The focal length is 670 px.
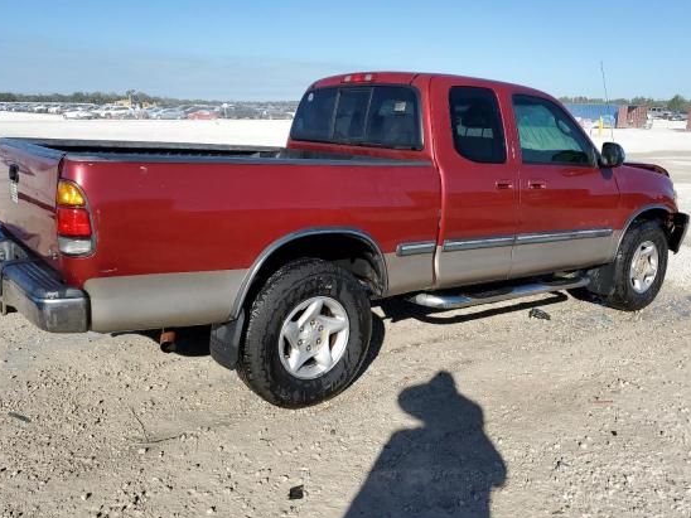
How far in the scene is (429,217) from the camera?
4.33m

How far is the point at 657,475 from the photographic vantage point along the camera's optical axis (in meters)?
3.39

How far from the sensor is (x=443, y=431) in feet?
12.5

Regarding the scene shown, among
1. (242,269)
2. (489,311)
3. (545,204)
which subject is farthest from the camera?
(489,311)

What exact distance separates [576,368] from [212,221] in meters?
2.89

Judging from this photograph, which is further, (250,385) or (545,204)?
(545,204)

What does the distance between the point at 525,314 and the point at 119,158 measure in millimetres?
4018

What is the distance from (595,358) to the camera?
4997mm

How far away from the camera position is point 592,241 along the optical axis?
5.58 metres

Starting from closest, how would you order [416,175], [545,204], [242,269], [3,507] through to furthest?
[3,507]
[242,269]
[416,175]
[545,204]

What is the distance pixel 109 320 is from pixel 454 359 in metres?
2.54

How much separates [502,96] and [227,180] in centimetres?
247

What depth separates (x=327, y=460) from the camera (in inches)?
136

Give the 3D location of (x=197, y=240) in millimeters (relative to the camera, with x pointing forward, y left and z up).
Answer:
(3397, 756, 97)

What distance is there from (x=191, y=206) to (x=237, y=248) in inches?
14.3

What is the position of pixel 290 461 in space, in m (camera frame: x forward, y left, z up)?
(3.45, 0.28, -1.05)

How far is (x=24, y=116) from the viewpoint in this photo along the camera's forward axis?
63.0 metres

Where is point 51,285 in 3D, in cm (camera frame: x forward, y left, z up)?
(329, 145, -13)

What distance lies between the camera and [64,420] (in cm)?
378

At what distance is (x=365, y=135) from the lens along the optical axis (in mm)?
4982

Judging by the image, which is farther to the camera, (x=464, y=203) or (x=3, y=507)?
(x=464, y=203)

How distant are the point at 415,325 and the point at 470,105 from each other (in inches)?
73.9

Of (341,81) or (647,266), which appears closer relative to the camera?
(341,81)
